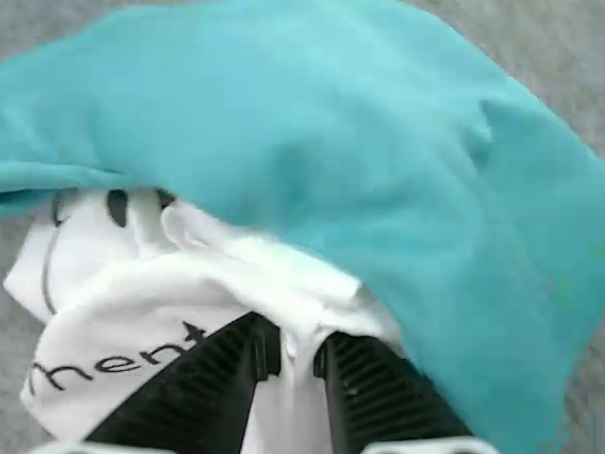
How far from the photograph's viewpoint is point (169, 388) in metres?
0.094

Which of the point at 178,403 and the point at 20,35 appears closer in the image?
the point at 178,403

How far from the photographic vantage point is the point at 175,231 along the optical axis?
0.140 m

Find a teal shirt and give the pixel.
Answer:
(338,133)

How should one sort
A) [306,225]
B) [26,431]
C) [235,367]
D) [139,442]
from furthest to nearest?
[26,431], [306,225], [235,367], [139,442]

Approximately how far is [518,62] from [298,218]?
11.6cm

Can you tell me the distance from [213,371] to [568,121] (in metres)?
0.161

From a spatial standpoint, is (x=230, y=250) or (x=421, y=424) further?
(x=230, y=250)

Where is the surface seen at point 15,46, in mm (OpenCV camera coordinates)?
(-113, -71, 184)

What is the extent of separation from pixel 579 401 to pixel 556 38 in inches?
5.45

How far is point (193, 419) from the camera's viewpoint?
0.087 meters

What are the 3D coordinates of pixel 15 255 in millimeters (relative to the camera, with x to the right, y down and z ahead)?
(-109, 11, 178)

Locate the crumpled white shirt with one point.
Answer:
(131, 278)

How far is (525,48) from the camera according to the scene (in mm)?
184

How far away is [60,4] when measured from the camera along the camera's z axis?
18.5cm

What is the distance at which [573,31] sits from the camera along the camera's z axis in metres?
0.184

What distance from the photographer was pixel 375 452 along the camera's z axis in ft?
0.243

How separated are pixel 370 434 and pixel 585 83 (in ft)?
0.546

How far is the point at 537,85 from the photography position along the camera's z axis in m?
0.182
